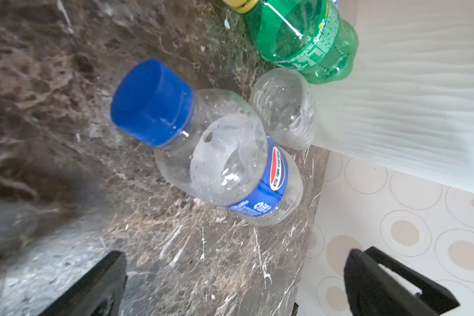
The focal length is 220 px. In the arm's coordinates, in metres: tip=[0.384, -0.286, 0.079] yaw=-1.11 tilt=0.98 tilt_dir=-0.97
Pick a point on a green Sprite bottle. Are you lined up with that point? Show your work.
Green Sprite bottle: pixel (300, 35)
Spot straight below the gripper: (137, 206)
Gap right in the picture: about 0.112 m
Gap up in the picture: about 0.089 m
Picture right, in the arm's axes = (cos(yaw), sin(yaw)) = (cos(-1.11), sin(-1.11)) = (0.445, -0.896)
Picture up, in the arm's axes = (-sin(yaw), cos(yaw)) = (0.896, 0.445)
Move = gap right * picture right + gap up * picture up = 0.112 * (0.445, -0.896) + 0.089 * (0.896, 0.445) = (0.130, -0.061) m
Goal = tip + move = (0.384, -0.286) + (0.130, -0.061) = (0.514, -0.347) m
Length of the move = sqrt(0.130^2 + (-0.061)^2) = 0.144 m
Lined up (within 0.02 m)? 0.144 >= 0.02, so no
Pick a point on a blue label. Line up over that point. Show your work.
Blue label: pixel (263, 199)
Spot straight below the gripper: (137, 206)
Gap right in the picture: about 0.044 m
Gap up in the picture: about 0.001 m
Picture right, in the arm's axes = (cos(yaw), sin(yaw)) = (cos(-1.11), sin(-1.11)) = (0.445, -0.896)
Picture up, in the arm's axes = (-sin(yaw), cos(yaw)) = (0.896, 0.445)
Move = gap right * picture right + gap up * picture up = 0.044 * (0.445, -0.896) + 0.001 * (0.896, 0.445) = (0.020, -0.039) m
Goal = tip + move = (0.384, -0.286) + (0.020, -0.039) = (0.404, -0.325) m
Length of the move = sqrt(0.020^2 + (-0.039)^2) = 0.044 m
Already lined up (within 0.02 m)? 0.044 >= 0.02, so no
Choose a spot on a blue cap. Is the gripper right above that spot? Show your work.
Blue cap: pixel (151, 105)
Spot straight below the gripper: (137, 206)
Gap right in the picture: about -0.009 m (measured in the arm's xy plane; from this camera angle, the point appears right of the landing spot)
Gap up in the picture: about 0.063 m
Picture right, in the arm's axes = (cos(yaw), sin(yaw)) = (cos(-1.11), sin(-1.11)) = (0.445, -0.896)
Picture up, in the arm's axes = (-sin(yaw), cos(yaw)) = (0.896, 0.445)
Move = gap right * picture right + gap up * picture up = -0.009 * (0.445, -0.896) + 0.063 * (0.896, 0.445) = (0.052, 0.036) m
Goal = tip + move = (0.384, -0.286) + (0.052, 0.036) = (0.436, -0.250) m
Length of the move = sqrt(0.052^2 + 0.036^2) = 0.063 m
Lined up (within 0.02 m)? 0.063 >= 0.02, so no
